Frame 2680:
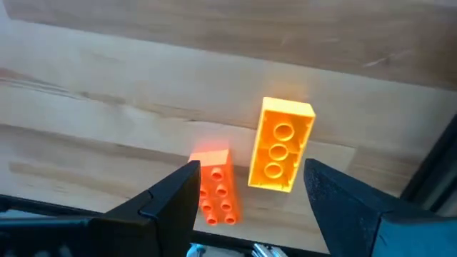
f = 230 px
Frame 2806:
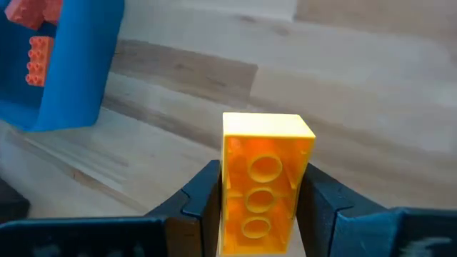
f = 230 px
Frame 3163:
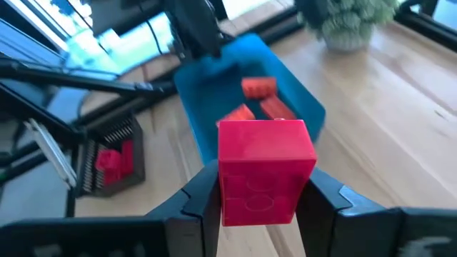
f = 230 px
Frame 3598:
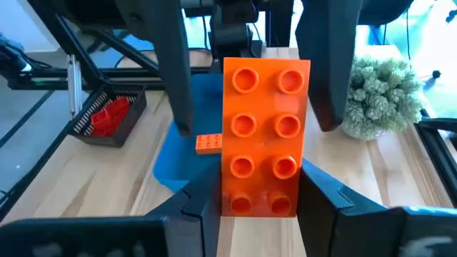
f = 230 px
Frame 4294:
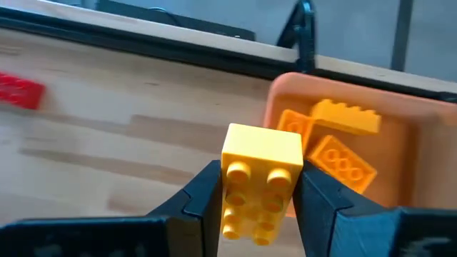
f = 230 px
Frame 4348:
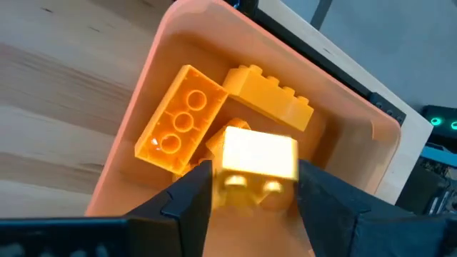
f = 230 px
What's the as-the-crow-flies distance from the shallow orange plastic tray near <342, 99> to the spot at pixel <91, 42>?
It's about 175 millimetres.

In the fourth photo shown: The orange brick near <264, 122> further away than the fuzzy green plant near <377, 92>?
No.

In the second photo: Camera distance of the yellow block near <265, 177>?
Its depth is about 85 millimetres.

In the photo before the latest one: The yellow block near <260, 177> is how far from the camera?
Somewhere near 93 millimetres.

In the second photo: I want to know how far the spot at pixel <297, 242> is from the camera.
Roughly 200 millimetres.

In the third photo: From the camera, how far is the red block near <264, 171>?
76 millimetres.

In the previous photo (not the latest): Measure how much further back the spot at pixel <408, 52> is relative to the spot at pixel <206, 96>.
It's 906 millimetres deeper.

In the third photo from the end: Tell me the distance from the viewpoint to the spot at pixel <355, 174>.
About 391 millimetres.

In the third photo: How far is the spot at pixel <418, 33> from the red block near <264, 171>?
I'd say 524 millimetres.

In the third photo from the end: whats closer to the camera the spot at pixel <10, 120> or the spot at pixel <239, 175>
The closer one is the spot at pixel <239, 175>.

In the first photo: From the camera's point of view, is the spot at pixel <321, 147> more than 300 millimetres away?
No.

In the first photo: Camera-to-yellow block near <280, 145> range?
151 millimetres, roughly.

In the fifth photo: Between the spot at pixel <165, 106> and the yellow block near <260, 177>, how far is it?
~217 millimetres

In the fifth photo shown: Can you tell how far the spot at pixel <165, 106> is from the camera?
282 millimetres from the camera.

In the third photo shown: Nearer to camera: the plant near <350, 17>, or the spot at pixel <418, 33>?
I'd say the plant near <350, 17>.

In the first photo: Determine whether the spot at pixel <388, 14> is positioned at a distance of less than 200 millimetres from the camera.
Yes.

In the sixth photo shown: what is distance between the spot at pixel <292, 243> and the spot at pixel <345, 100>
About 164 millimetres apart.

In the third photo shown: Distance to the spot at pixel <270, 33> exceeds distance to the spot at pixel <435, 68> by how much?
164 millimetres behind.

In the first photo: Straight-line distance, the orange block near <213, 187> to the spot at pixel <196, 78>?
Somewhere around 84 millimetres.

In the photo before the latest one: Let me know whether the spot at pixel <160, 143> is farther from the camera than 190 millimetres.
Yes.

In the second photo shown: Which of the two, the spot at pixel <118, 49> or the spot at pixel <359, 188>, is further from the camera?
The spot at pixel <118, 49> is deeper.

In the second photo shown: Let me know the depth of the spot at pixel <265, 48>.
The spot at pixel <265, 48> sits about 216 millimetres away.

